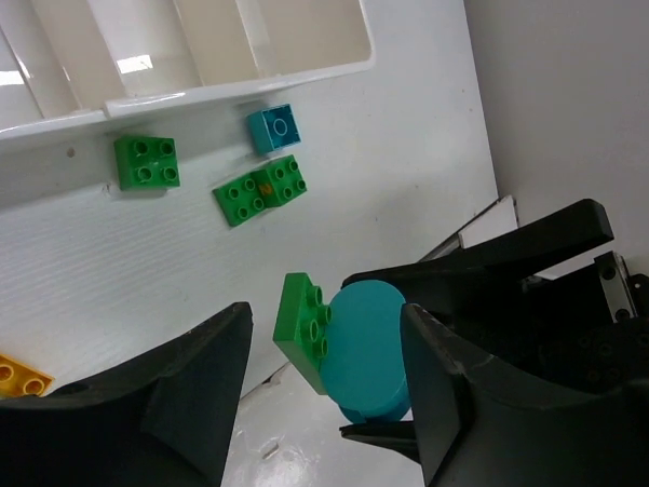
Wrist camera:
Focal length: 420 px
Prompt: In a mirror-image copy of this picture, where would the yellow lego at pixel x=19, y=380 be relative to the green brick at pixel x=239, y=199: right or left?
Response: right

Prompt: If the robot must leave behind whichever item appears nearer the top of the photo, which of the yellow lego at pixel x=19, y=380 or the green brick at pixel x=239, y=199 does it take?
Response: the yellow lego

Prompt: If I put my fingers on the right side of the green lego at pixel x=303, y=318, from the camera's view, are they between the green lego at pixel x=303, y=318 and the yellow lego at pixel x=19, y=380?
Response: no

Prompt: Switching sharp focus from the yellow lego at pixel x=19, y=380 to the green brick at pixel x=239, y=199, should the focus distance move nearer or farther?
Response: farther

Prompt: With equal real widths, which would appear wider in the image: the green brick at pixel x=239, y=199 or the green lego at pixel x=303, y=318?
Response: the green lego

